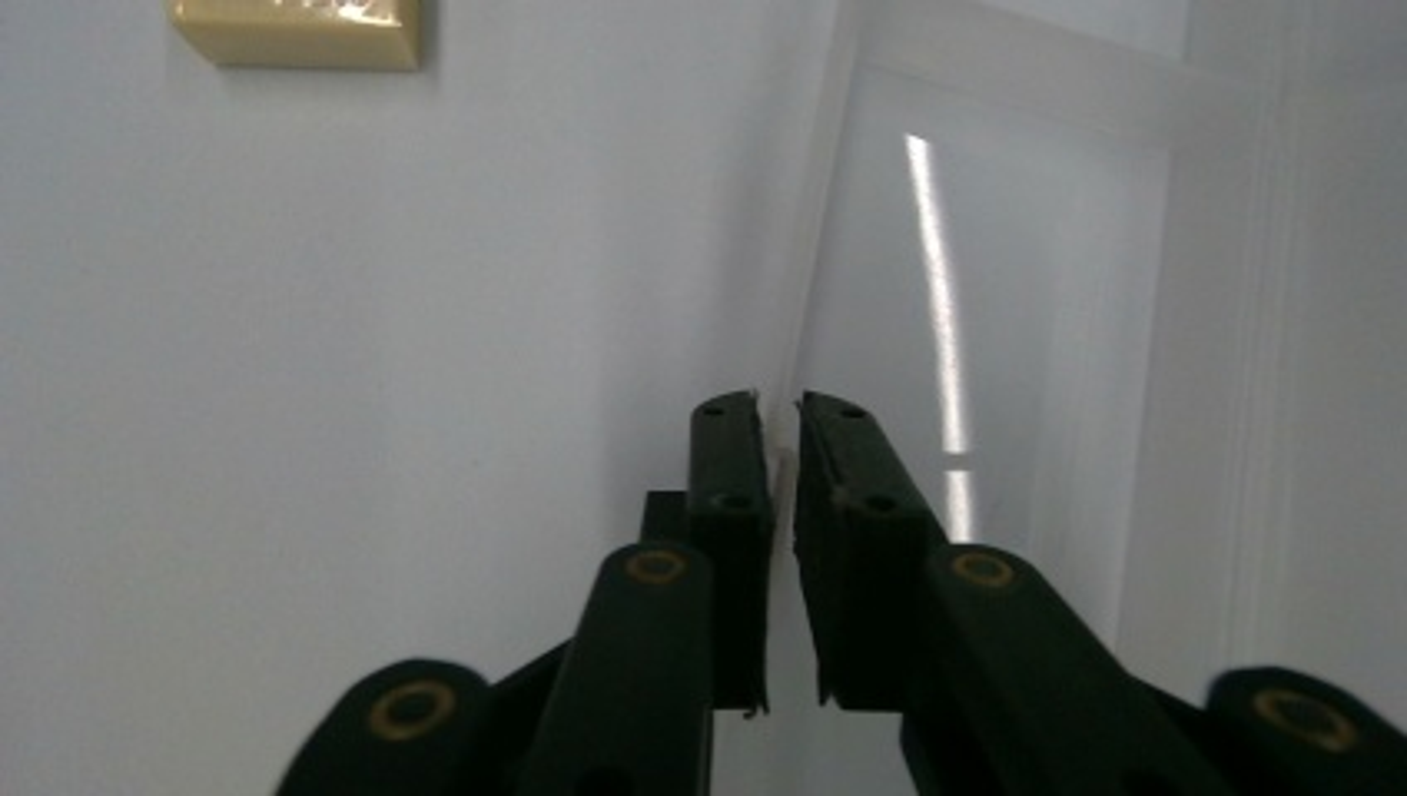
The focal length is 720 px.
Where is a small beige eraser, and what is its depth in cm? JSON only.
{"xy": [310, 34], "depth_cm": 10.9}
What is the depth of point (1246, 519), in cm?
12.7
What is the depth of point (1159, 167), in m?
0.134
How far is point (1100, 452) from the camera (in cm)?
12.6
